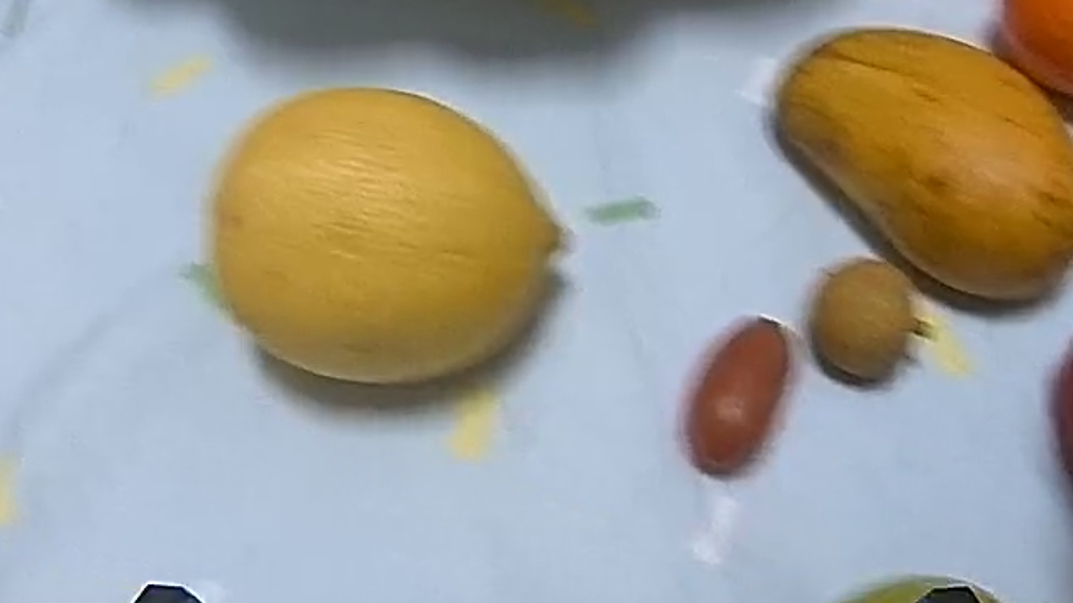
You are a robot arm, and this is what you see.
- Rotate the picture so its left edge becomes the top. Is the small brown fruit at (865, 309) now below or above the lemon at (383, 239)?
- Below.
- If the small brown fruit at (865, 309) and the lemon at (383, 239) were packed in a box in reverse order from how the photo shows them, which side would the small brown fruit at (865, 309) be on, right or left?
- Left.
